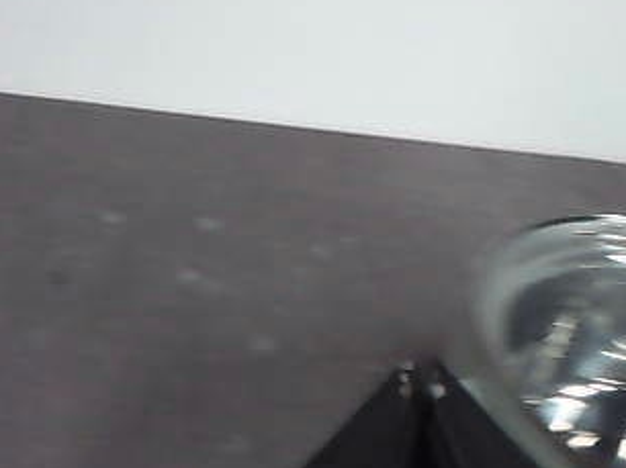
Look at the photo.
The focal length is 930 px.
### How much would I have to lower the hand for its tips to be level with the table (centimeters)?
~24.7 centimeters

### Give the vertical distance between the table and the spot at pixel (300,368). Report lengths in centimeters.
~0.0 centimeters

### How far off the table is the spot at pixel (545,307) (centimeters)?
~11.2 centimeters

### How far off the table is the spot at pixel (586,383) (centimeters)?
~6.9 centimeters

